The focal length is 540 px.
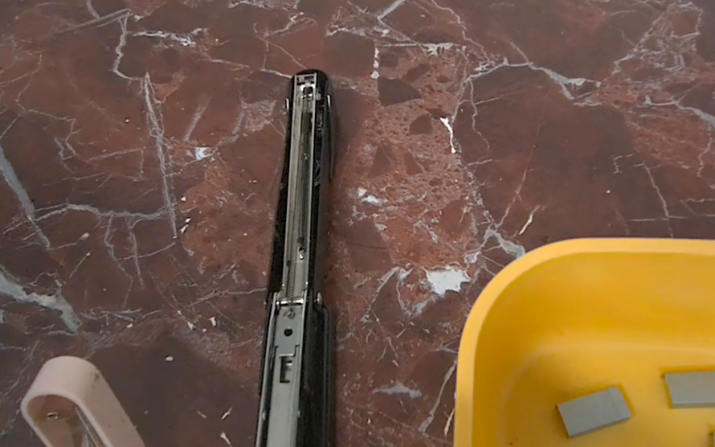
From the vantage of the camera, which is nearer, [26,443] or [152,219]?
[26,443]

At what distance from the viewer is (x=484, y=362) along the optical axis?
0.656 ft

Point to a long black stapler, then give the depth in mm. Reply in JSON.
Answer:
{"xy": [296, 341], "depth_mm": 241}

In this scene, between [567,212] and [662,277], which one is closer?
[662,277]

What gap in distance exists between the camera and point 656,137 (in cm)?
29.6

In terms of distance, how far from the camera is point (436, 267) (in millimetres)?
279

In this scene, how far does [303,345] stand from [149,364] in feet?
0.293

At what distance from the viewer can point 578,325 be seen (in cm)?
23.5

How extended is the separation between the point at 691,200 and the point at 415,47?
7.60 inches

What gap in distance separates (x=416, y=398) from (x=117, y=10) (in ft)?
1.223

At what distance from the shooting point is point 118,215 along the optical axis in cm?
33.2

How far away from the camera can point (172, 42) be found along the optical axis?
41.0 centimetres

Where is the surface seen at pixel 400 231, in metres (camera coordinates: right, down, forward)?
(0.024, 0.004, 0.292)

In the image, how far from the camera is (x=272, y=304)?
25.3 centimetres

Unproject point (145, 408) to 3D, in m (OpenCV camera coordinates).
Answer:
(-0.099, 0.081, 0.268)

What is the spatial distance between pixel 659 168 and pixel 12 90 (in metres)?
0.436

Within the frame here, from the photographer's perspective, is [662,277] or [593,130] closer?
[662,277]

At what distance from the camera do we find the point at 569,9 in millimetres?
360
